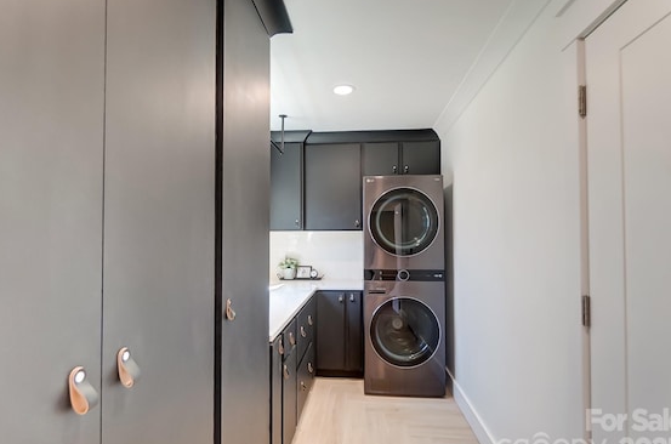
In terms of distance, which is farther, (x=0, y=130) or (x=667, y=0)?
(x=667, y=0)

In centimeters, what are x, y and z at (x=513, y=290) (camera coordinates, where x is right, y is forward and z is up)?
(91, 187, -35)

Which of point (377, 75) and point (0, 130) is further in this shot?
point (377, 75)

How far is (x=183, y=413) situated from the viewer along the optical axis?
84cm

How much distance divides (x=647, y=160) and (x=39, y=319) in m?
1.40

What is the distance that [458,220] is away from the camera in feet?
9.76

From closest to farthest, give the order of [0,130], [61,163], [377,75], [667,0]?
[0,130] < [61,163] < [667,0] < [377,75]

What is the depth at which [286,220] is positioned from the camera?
3.62m

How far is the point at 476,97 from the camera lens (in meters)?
2.50

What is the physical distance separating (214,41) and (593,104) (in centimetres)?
124

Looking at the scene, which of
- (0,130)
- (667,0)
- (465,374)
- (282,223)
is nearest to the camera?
(0,130)

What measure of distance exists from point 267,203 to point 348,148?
7.11 ft

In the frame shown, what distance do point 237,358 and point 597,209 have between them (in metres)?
1.30

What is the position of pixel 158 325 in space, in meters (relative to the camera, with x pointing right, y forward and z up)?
(-0.37, 0.73, -0.22)

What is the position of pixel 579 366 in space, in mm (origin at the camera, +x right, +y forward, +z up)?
(862, 1305, -514)

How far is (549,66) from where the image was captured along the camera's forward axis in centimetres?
154

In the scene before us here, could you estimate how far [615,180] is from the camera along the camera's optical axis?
1144 mm

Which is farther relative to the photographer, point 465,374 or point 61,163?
point 465,374

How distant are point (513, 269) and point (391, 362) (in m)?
1.62

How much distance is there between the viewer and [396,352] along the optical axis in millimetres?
3133

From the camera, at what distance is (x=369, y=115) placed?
10.2 ft

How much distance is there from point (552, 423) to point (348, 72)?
2067mm

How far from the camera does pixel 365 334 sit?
3.12 m
